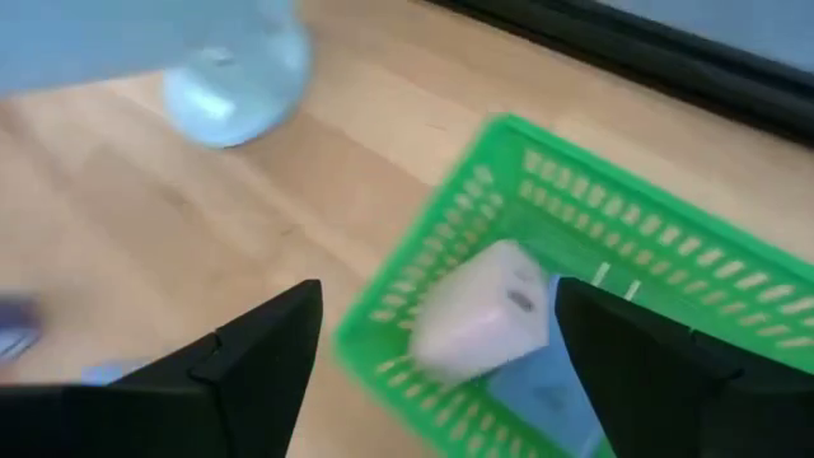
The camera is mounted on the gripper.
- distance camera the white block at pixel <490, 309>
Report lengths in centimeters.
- 14.6 cm
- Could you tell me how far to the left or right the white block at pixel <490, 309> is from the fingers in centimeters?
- right 1.9 cm
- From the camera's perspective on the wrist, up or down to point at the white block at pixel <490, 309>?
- down
